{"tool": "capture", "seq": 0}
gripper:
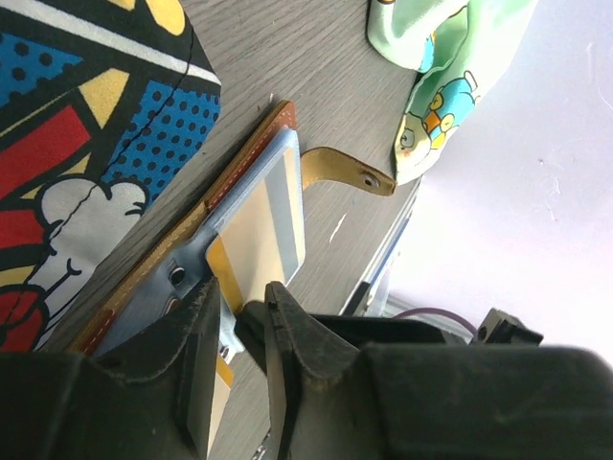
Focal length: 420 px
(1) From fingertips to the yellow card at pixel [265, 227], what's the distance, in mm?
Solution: 27mm
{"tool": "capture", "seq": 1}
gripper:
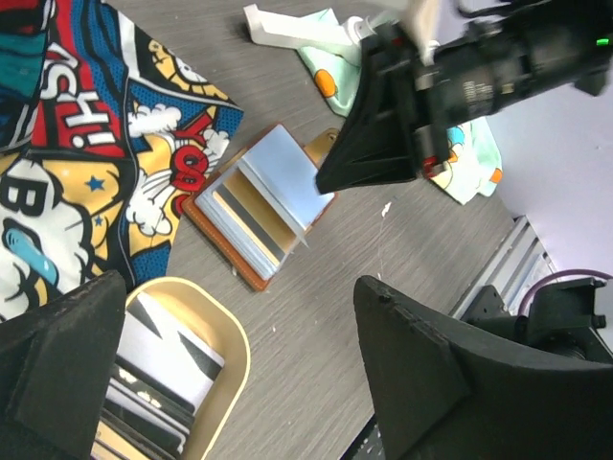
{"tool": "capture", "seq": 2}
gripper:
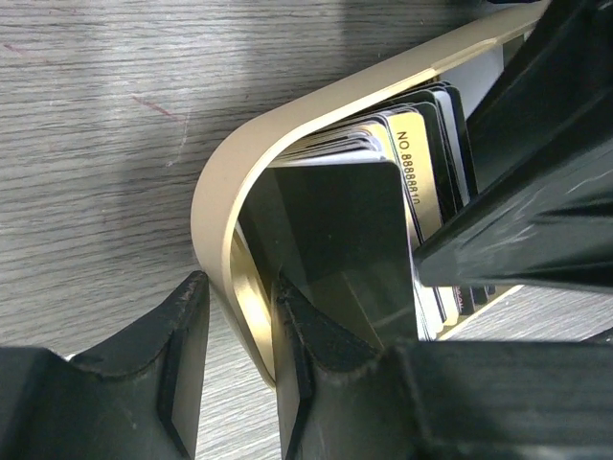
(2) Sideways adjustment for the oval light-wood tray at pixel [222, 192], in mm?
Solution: Left by 4mm
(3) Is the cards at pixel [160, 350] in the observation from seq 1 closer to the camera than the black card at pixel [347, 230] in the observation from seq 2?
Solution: No
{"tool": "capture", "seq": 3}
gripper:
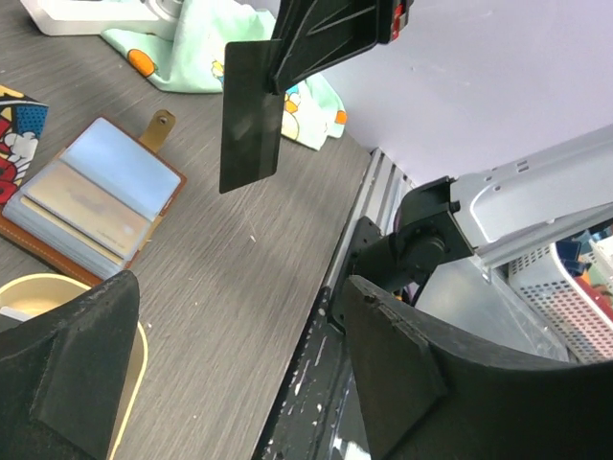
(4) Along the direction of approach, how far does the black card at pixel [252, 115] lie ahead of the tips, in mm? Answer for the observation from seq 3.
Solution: 124mm
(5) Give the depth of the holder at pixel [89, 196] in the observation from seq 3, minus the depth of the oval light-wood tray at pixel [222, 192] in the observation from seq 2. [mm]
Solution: 218mm
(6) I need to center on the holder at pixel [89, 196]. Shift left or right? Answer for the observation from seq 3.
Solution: Left
